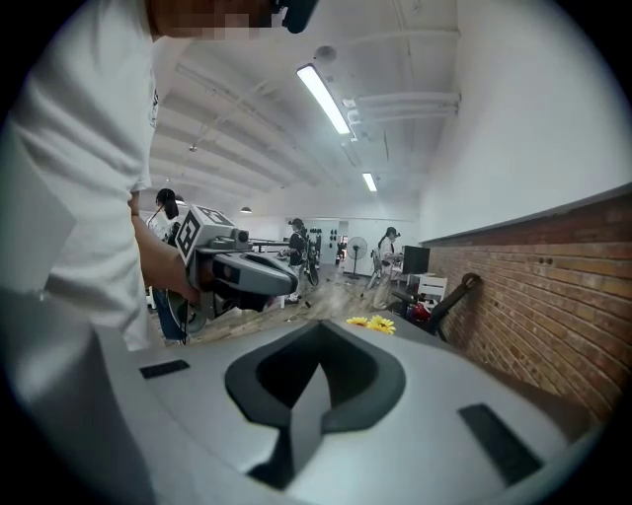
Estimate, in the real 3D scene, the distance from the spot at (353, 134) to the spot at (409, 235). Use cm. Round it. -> Around 390 cm
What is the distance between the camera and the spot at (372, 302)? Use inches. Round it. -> Around 117 in
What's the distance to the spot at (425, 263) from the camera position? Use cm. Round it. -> Around 243 cm
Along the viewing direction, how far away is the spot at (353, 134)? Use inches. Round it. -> Around 77 in
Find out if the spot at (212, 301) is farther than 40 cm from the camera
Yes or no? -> No
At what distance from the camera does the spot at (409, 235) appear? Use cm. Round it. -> Around 462 cm
